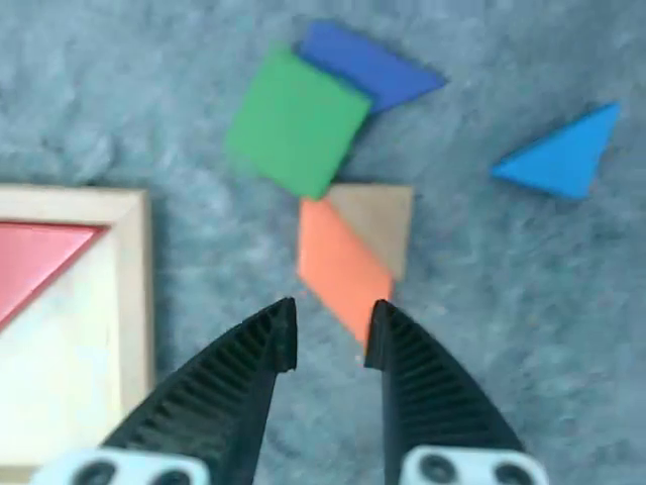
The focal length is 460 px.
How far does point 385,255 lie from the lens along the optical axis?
0.544 feet

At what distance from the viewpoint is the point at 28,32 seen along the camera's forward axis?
0.495 ft

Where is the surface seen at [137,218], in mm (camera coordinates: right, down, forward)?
(-61, -6, 156)

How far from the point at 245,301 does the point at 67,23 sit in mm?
112

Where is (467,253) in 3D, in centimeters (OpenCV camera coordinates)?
(5.7, 0.6, 17.4)

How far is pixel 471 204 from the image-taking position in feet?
0.558

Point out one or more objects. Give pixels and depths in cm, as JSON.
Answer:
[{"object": "orange parallelogram", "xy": [342, 267], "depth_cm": 16.5}]

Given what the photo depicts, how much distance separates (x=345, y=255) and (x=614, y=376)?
123 millimetres

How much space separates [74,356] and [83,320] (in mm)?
15

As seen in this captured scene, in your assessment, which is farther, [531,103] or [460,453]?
[531,103]

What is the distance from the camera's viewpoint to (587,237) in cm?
17.5

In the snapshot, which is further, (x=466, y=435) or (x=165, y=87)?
(x=165, y=87)

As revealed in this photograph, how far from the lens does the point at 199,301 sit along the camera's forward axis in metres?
0.173

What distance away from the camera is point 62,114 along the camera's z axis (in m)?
0.156

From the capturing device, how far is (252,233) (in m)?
0.168

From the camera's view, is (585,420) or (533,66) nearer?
(533,66)

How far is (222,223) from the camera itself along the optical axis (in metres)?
0.166

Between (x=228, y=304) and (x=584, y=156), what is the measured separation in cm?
13.8
